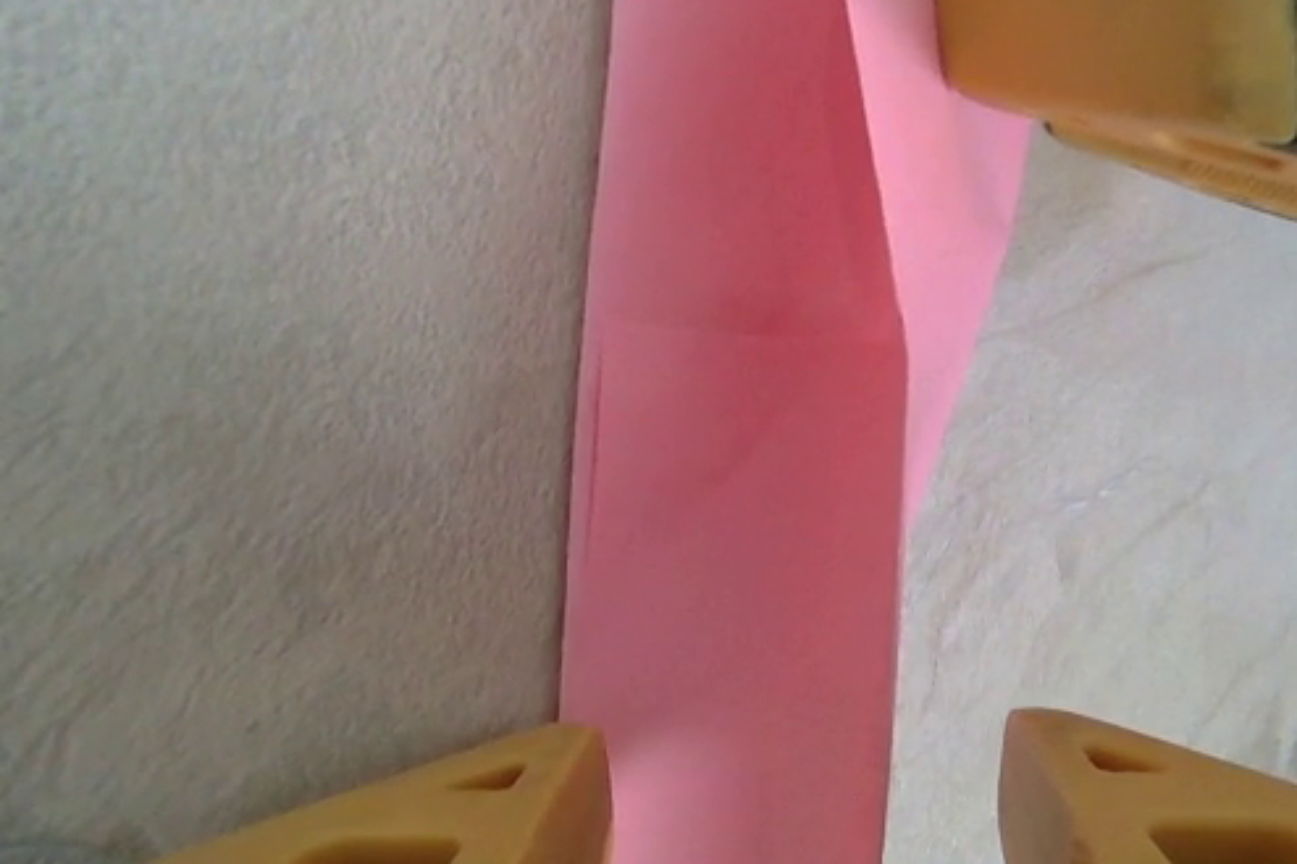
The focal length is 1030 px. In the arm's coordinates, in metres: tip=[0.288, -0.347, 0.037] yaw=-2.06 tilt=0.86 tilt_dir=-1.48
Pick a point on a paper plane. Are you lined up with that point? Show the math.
Paper plane: pixel (746, 418)
Where the gripper would land if lowered vertically: (672, 708)
Gap right in the picture ≈ 0.009 m
Gap up in the picture ≈ 0.030 m
Picture right, in the arm's axes = (cos(yaw), sin(yaw)) = (cos(-2.06), sin(-2.06)) = (-0.470, -0.883)
Picture up, in the arm's axes = (-sin(yaw), cos(yaw)) = (0.883, -0.470)
Move = gap right × picture right + gap up × picture up = 0.009 × (-0.470, -0.883) + 0.030 × (0.883, -0.470) = (0.022, -0.022) m
Goal = tip + move = (0.288, -0.347) + (0.022, -0.022) = (0.310, -0.369) m
Distance to move = √(0.022² + (-0.022)²) = 0.031 m
Lined up (within 0.02 m)? 0.031 ≥ 0.02, so no
